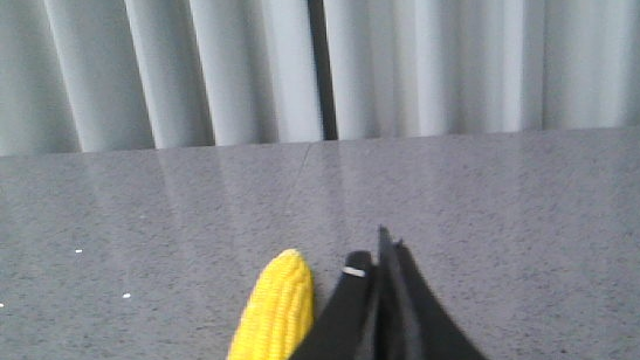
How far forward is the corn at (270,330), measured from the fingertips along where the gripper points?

Approximately 203mm.

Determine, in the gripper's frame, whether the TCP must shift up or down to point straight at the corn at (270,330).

Move the gripper down.

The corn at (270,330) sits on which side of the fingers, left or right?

Pretty sure it's left.

